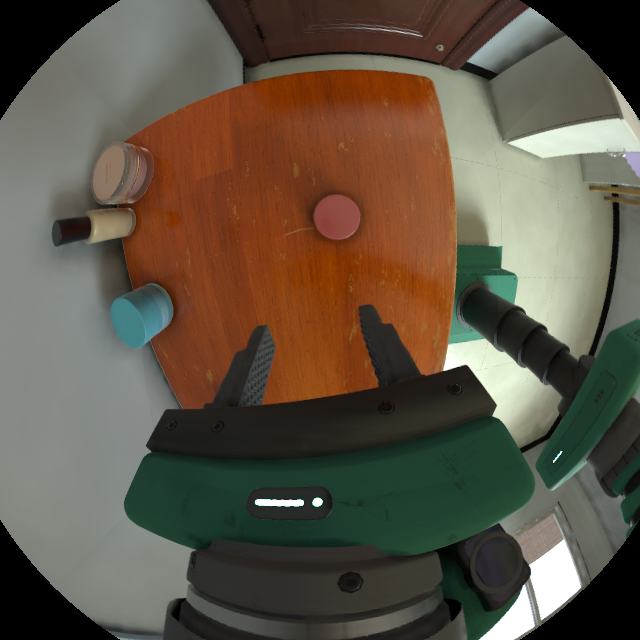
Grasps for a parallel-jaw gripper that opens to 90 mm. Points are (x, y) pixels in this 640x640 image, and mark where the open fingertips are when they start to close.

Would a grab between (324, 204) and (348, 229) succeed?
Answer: No

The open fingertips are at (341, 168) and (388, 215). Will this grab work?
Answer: No

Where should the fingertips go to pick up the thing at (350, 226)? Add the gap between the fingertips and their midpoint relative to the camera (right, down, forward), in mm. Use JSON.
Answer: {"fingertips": [[312, 193], [359, 241]], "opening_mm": 62, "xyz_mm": [15, -93, 192]}

